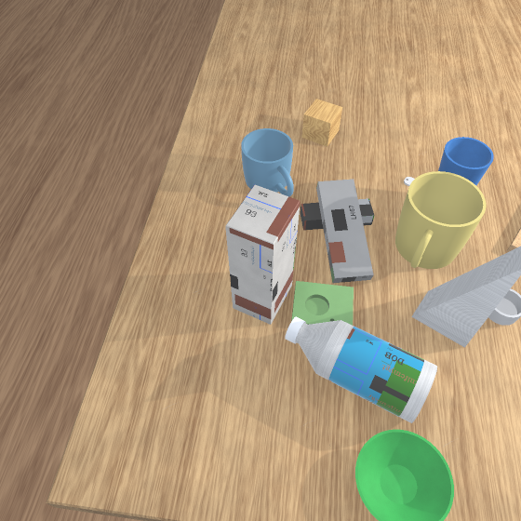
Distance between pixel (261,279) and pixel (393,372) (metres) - 0.176 m
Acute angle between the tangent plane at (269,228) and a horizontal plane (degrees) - 0°
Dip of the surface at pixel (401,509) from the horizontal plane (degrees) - 39°
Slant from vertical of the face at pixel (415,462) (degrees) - 50°
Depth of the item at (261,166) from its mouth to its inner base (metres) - 0.066 m
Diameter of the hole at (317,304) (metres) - 0.032 m
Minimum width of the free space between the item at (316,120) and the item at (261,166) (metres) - 0.079 m
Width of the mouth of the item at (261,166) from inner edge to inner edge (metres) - 0.072 m
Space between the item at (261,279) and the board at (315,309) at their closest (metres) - 0.004 m
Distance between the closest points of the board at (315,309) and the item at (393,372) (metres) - 0.015 m
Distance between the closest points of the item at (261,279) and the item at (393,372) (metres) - 0.032 m
